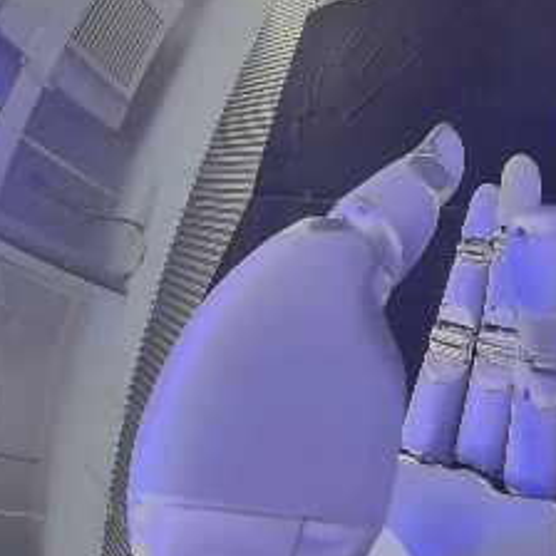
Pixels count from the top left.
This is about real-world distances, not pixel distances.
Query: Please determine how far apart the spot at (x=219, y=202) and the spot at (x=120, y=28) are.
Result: Approx. 1.08 metres
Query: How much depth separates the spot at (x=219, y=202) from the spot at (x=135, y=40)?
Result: Approx. 0.24 metres
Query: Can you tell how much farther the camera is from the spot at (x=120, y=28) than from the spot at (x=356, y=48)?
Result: Approx. 0.59 metres
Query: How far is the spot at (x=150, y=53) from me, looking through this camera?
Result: Approx. 1.77 metres
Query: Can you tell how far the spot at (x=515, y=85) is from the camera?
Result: Approx. 0.64 metres
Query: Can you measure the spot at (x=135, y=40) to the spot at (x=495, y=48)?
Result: Approx. 1.83 metres
